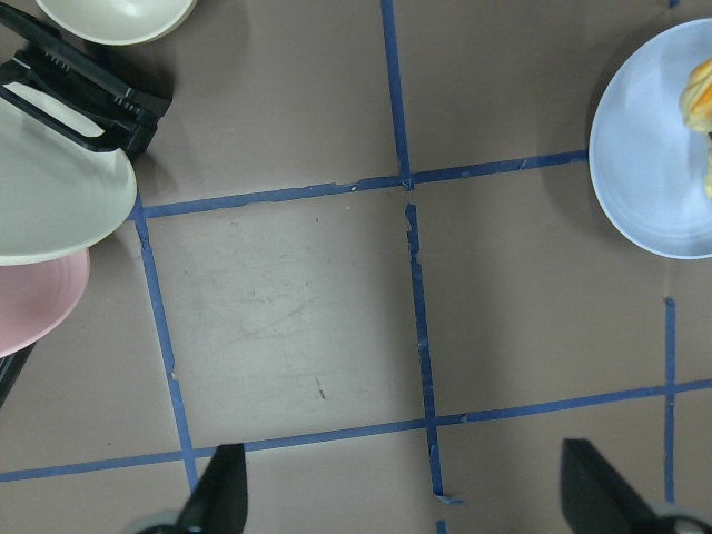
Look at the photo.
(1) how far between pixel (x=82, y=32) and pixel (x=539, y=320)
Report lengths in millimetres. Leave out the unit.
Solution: 457
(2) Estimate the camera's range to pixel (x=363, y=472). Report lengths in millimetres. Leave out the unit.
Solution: 521
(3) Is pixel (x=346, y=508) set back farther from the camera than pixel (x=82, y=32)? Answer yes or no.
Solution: Yes
